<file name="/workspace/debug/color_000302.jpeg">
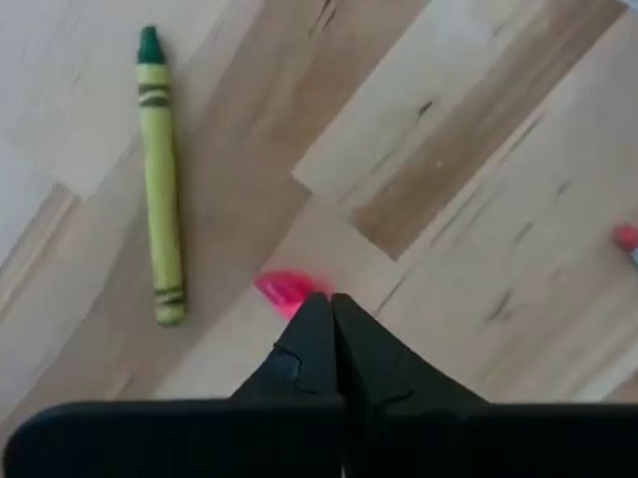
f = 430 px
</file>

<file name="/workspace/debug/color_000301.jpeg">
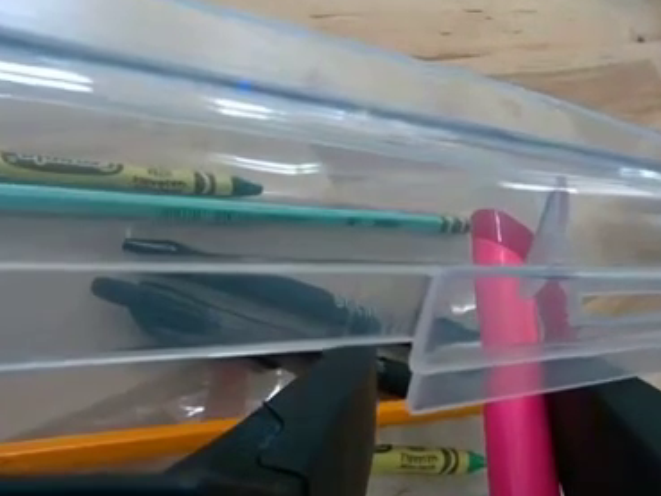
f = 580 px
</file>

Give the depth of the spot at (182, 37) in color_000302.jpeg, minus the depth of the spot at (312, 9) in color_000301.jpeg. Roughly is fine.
-12 cm

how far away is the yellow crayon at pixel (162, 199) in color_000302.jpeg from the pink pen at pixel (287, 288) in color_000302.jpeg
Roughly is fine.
5 cm

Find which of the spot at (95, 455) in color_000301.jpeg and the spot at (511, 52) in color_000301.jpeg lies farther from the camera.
the spot at (511, 52) in color_000301.jpeg

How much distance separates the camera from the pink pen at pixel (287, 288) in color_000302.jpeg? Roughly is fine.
14 cm

